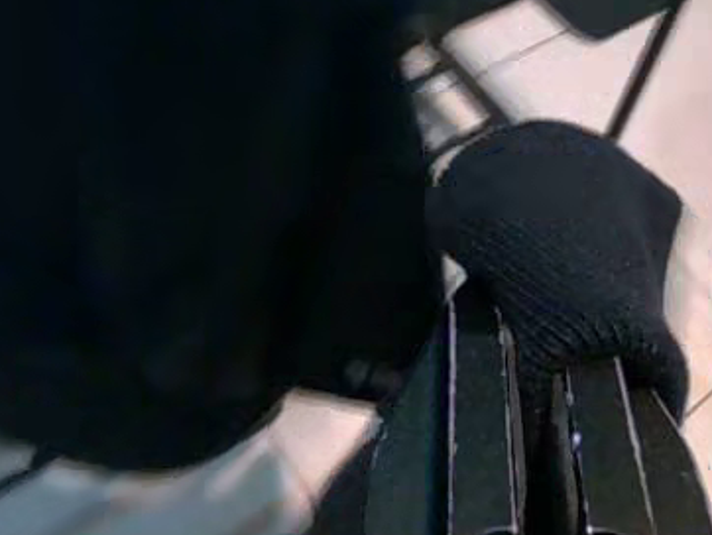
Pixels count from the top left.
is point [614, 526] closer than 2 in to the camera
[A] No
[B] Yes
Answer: A
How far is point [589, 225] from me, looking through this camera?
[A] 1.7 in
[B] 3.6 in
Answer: B
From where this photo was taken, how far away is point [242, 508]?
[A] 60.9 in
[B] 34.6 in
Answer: B
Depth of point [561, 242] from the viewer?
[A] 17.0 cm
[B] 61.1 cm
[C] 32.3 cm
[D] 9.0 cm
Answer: D
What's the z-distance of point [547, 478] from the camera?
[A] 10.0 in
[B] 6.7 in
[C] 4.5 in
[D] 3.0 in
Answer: D
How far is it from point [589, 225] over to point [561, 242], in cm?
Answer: 0.5 cm
